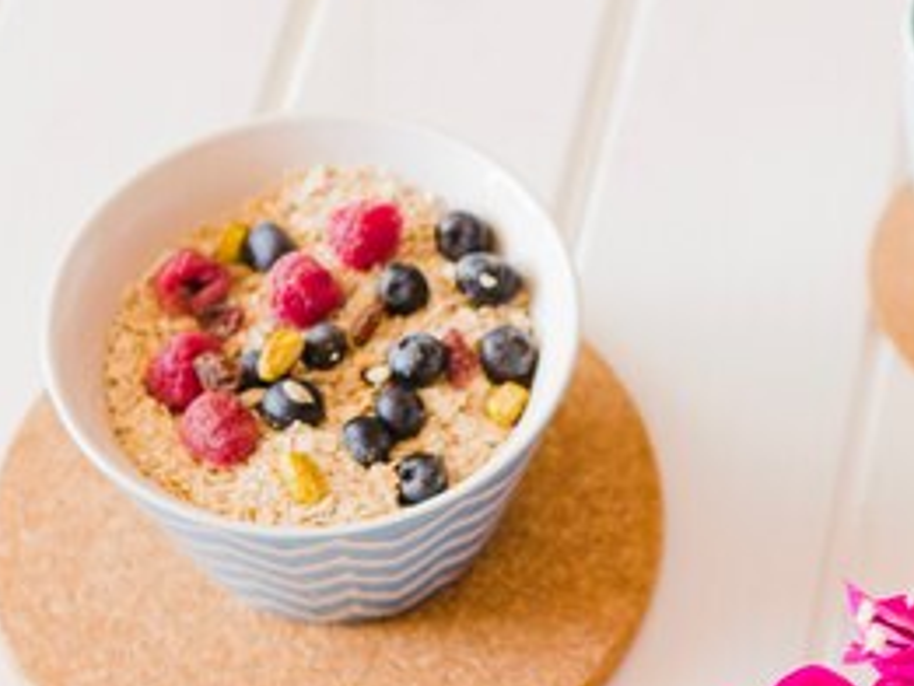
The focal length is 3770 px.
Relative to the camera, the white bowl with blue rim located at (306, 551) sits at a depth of 97 cm.
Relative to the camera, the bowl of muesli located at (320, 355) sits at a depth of 100 cm.
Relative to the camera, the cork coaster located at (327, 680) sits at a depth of 102 cm.
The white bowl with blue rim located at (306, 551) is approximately 14 cm in width.
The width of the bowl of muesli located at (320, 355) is 14 cm.
